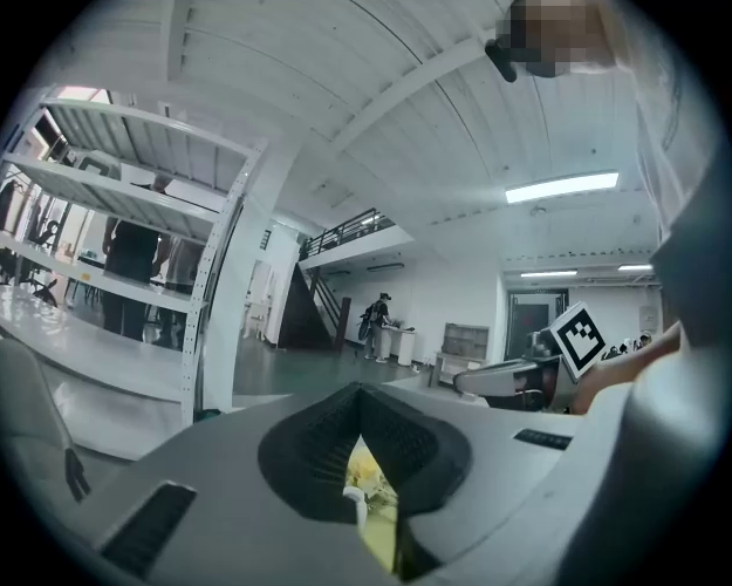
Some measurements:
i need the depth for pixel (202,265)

Roughly 0.61 metres

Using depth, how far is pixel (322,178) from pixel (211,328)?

Roughly 5.96 metres

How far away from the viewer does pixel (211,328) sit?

Roughly 0.94 metres

